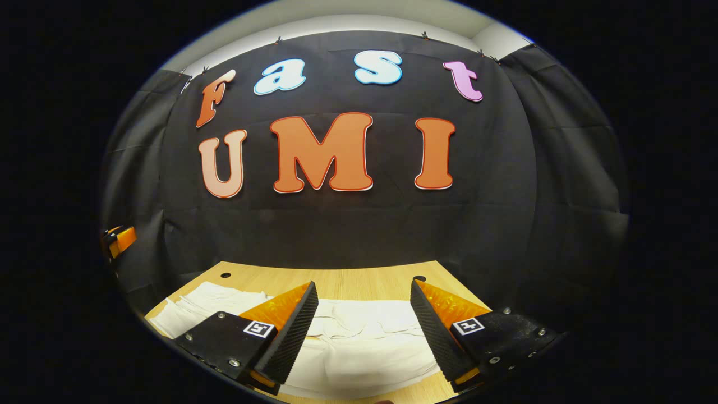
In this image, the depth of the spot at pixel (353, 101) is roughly 564 millimetres.
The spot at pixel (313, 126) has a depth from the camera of 579 millimetres.
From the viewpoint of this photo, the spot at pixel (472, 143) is 631 millimetres away.
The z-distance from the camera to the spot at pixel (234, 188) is 602 millimetres.
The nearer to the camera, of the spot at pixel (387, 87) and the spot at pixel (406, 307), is the spot at pixel (406, 307).
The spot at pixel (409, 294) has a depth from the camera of 533 millimetres.
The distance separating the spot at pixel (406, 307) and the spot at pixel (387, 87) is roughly 879 millimetres.
